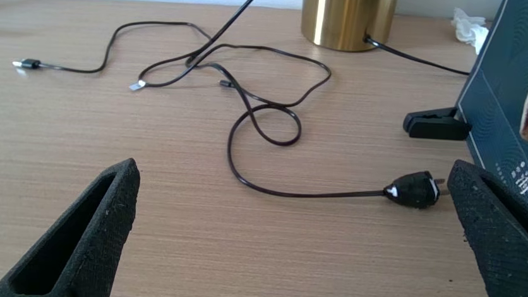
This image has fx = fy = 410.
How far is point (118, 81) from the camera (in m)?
0.480
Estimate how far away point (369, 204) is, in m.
0.368
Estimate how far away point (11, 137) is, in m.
0.410
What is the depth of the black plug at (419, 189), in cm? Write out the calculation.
Actual span ≈ 4.9 cm
Opposite edges: (383, 189), (440, 189)
Apparent span = 440 − 383 = 57 px
Distance = focal length × actual span / apparent span = 410 × 4.9 / 57 = 35.2 cm
